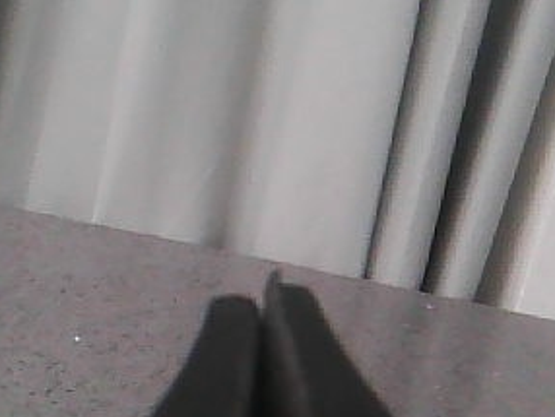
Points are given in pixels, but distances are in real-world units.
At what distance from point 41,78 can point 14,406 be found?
339 mm

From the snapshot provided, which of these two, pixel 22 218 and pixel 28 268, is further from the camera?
pixel 22 218

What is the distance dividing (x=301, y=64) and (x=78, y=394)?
32.8cm

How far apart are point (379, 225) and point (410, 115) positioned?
0.332 ft

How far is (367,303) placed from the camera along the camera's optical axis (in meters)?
0.776

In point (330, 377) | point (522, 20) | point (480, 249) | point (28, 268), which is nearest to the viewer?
point (330, 377)

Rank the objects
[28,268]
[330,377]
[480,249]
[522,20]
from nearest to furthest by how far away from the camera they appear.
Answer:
[330,377], [28,268], [522,20], [480,249]

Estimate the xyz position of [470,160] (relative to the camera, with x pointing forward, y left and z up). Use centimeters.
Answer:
(80.1, -16.2, 4.1)

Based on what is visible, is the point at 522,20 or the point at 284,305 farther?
the point at 522,20

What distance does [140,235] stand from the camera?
794 mm

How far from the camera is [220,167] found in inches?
31.27

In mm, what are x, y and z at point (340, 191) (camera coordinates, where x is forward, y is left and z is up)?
(793, -52, 15)

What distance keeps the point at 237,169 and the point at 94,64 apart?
0.488 ft

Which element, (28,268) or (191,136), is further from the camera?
(191,136)

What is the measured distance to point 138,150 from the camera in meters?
0.778

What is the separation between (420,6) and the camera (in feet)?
2.431

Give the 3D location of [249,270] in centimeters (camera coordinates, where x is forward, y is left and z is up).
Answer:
(77.9, 2.3, -5.0)

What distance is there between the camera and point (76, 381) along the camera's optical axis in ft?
1.887

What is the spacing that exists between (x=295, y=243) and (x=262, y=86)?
0.137m

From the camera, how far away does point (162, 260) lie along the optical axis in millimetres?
758

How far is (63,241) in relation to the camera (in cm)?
75.0

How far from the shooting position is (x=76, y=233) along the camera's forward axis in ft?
2.518

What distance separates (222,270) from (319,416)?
681 mm
